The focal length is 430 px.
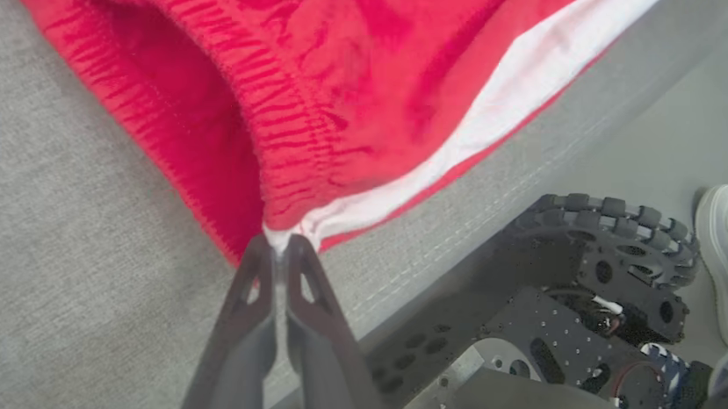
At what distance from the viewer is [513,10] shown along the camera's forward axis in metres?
0.165

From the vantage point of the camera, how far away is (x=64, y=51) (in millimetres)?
104

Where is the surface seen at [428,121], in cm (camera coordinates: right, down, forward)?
(2.0, -2.7, 14.4)

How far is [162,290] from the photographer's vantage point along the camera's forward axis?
12.0 cm

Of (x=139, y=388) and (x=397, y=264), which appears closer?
(x=139, y=388)

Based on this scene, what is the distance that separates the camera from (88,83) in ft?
0.353

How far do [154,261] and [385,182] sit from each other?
2.84 inches

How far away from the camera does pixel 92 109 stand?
0.362 ft

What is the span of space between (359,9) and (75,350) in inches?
5.29

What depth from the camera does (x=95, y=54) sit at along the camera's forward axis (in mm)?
106

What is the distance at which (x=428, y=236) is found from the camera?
0.172m

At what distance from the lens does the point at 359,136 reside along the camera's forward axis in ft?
0.410

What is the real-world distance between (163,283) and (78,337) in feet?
0.088

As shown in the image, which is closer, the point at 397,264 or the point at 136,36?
the point at 136,36

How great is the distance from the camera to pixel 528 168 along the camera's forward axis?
19.8 cm

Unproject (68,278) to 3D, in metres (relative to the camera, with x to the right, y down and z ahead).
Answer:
(-0.081, 0.021, 0.108)

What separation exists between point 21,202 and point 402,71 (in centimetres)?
12.1

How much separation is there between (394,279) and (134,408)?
0.095 meters

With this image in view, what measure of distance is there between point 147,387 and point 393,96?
0.116 m

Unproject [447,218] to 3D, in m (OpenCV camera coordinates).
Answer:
(0.031, 0.006, 0.177)

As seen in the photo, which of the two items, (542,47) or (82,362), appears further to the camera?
(542,47)
